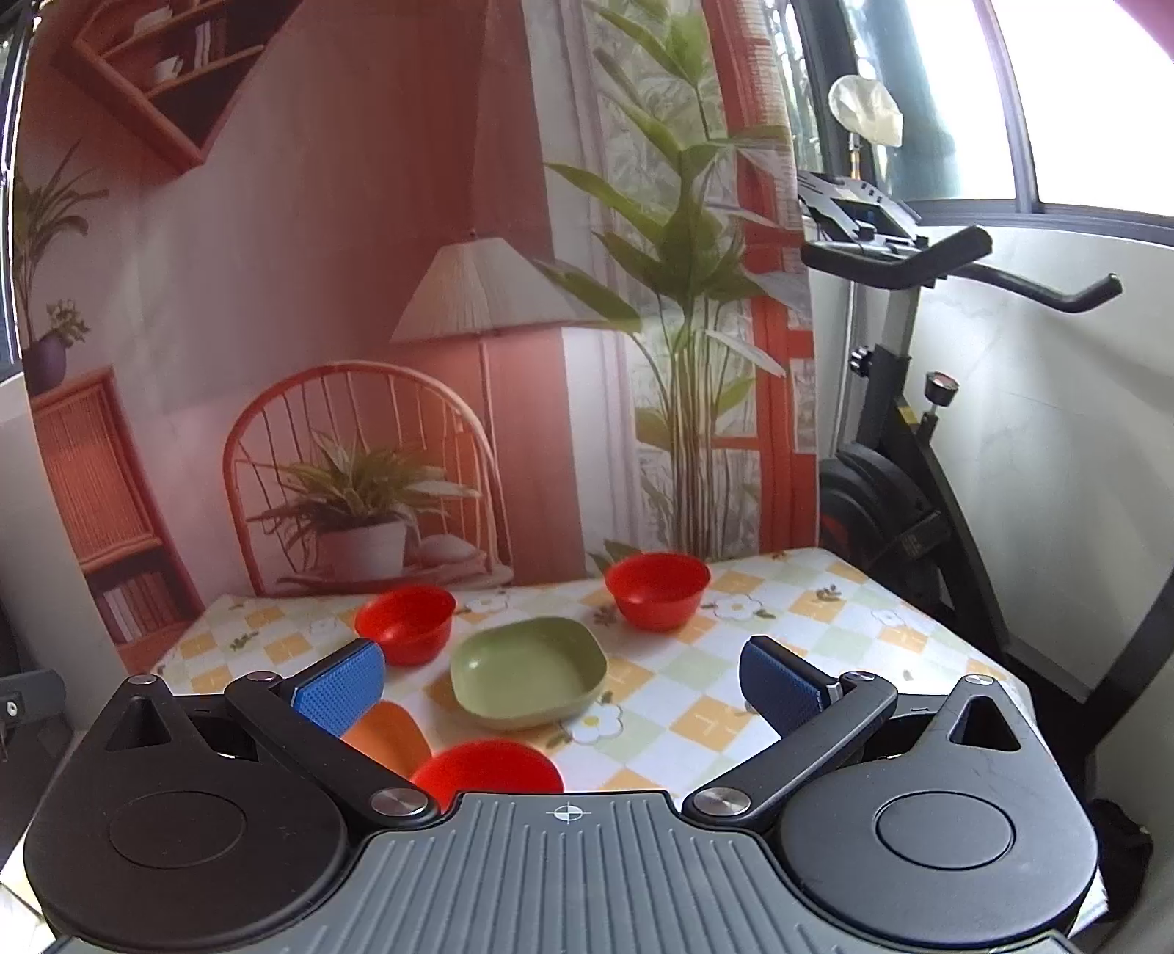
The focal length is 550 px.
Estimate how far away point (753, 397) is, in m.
0.782
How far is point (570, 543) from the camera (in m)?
0.846
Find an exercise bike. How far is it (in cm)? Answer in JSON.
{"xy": [890, 514], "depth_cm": 78.1}
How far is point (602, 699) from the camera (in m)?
0.502
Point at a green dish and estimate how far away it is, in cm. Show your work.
Pixel: (540, 671)
Endpoints: (454, 691), (603, 654)
Size in pixels = √((603 − 454)² + (691 − 654)²) = 154 px
Actual size ≈ 15.0 cm
Depth = focal length × actual size / size in pixels = 550 × 15.0 / 154 = 53.6 cm
